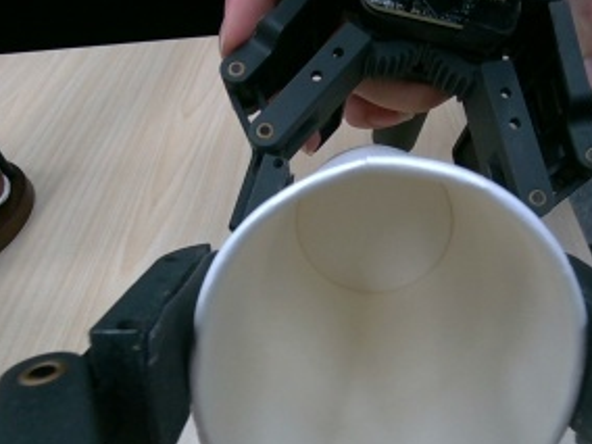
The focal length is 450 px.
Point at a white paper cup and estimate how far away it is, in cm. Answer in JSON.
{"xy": [390, 313], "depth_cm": 12.2}
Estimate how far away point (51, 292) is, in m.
0.252
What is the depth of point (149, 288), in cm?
7.5
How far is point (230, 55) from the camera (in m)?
0.133
